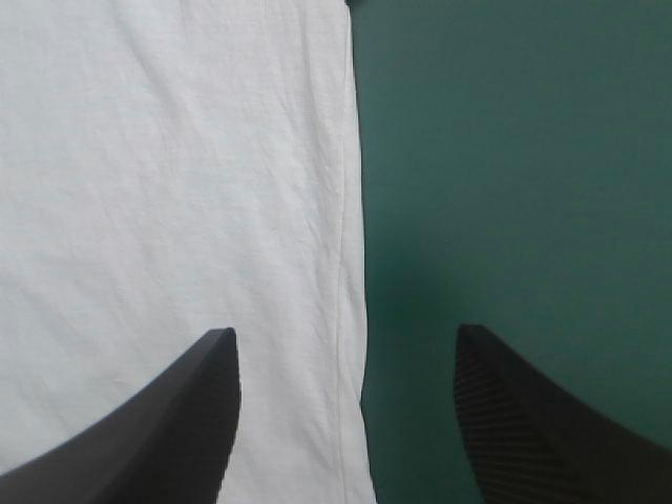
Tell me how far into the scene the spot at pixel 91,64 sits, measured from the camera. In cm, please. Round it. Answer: 30 centimetres
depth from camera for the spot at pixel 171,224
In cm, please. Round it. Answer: 28 centimetres
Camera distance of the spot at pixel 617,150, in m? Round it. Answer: 0.27 metres
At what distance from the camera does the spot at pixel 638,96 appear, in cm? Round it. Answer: 27 centimetres
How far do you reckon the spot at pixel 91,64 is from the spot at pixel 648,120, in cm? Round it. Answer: 30 centimetres
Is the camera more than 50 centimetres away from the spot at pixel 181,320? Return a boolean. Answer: false
